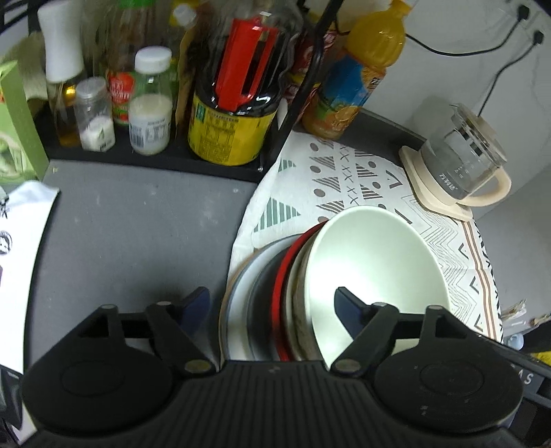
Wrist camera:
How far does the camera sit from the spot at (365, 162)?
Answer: approx. 0.449 metres
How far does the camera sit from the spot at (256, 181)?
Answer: approx. 0.336 metres
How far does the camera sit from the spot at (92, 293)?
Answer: approx. 0.211 metres
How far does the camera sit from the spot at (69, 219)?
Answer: approx. 0.232 metres
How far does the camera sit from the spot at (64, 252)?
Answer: approx. 0.215 metres
